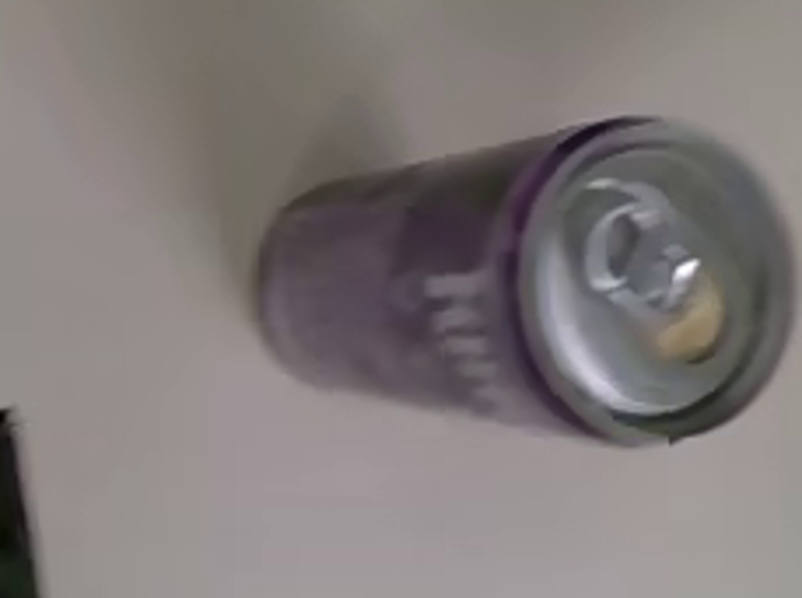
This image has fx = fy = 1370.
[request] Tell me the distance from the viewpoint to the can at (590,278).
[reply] 22.4 centimeters
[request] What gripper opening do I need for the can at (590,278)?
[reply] 4.8 centimeters
